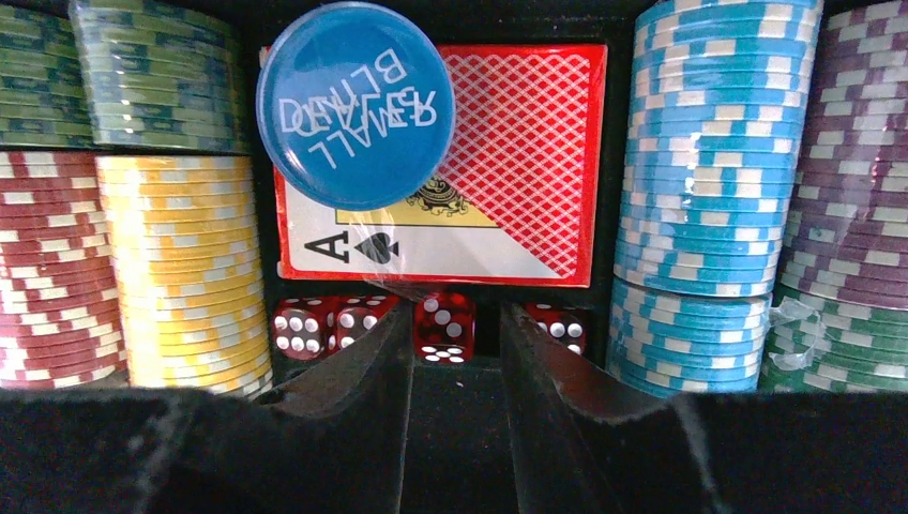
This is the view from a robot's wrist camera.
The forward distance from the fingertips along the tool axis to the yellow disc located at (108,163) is 10 millimeters.
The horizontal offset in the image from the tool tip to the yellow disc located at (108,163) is 88 millimeters left.
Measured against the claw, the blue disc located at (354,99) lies left.
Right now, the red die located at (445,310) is 12 millimeters from the gripper tips.
